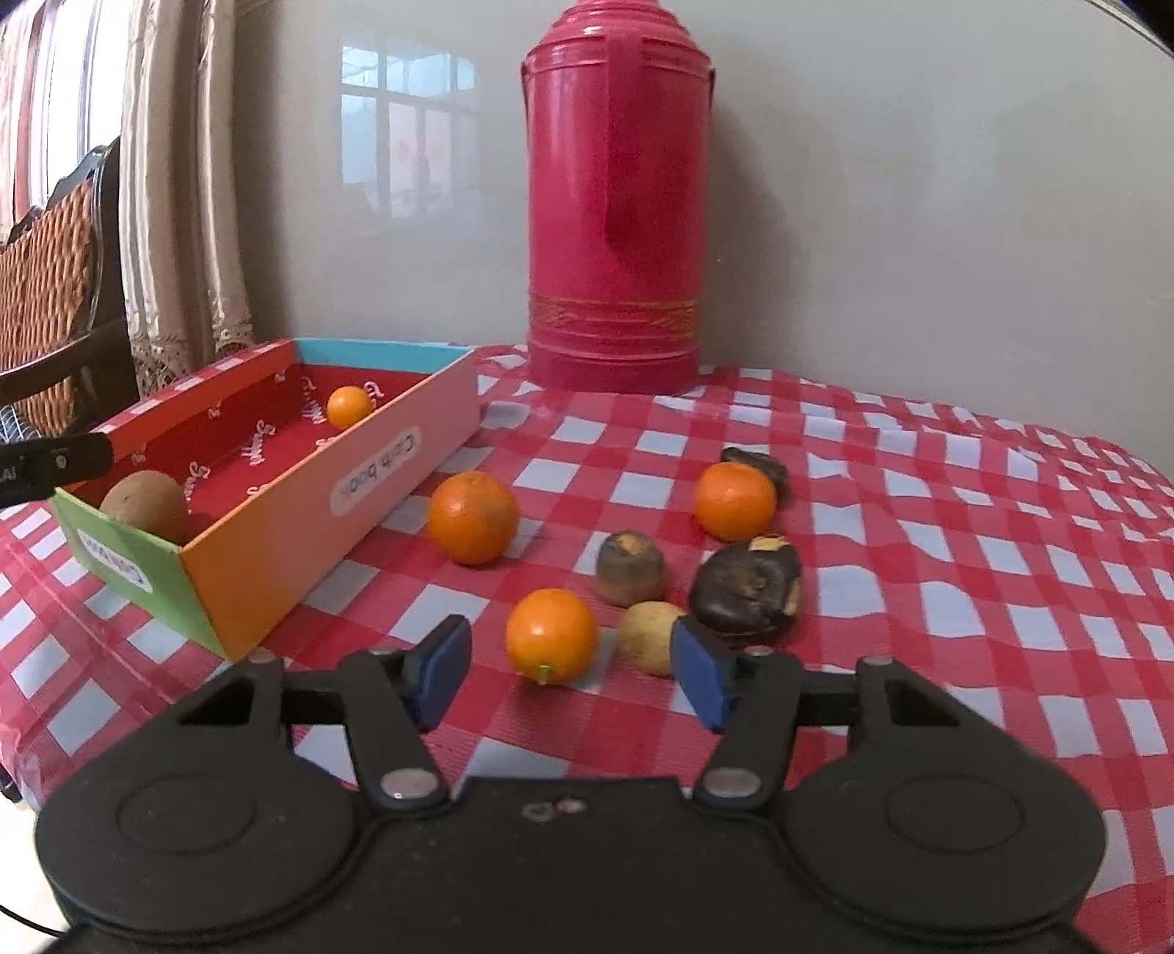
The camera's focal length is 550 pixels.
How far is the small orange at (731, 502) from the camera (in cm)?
26.2
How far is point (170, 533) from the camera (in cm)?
22.2
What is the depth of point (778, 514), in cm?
28.1
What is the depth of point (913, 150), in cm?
36.0
